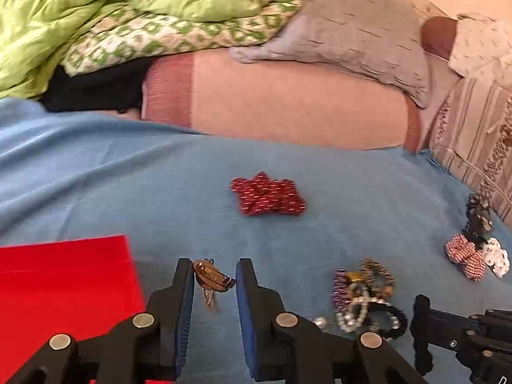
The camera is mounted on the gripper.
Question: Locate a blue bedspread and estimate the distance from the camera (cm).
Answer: (38, 174), 34.7 centimetres

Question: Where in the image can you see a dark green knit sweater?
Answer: I can't answer that: there isn't a dark green knit sweater in the photo.

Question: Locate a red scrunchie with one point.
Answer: (268, 195)

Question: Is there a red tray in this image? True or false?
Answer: True

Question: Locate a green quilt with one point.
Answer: (110, 8)

